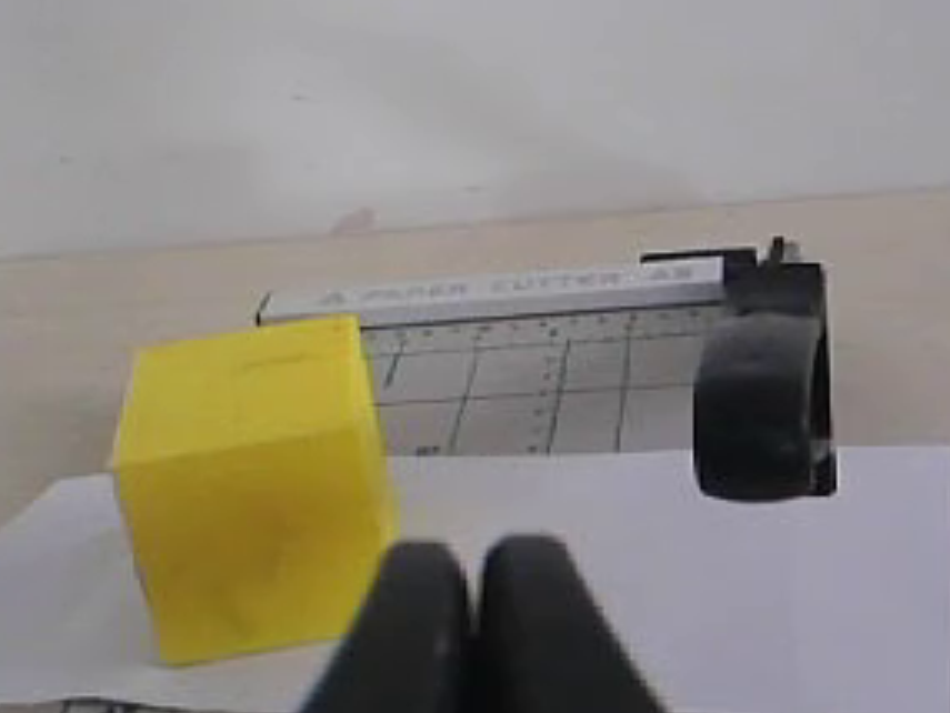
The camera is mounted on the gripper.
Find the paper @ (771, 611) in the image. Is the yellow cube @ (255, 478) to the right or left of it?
Left

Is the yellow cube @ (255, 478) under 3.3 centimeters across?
No

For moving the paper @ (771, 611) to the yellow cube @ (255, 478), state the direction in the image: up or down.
Up

